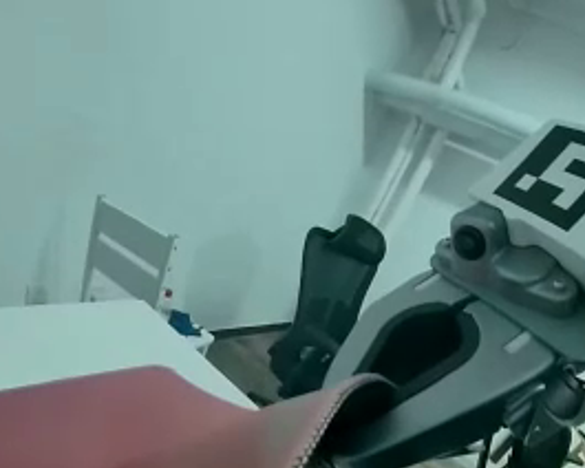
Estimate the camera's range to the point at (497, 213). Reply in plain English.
0.15 metres or so.
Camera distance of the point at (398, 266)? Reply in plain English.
Somewhere near 2.49 metres.
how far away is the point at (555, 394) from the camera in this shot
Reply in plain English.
The depth is 0.10 metres.
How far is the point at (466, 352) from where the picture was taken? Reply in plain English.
0.13 metres or so.
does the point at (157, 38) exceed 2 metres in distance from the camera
No
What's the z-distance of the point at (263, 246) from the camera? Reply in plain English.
Around 2.16 metres.
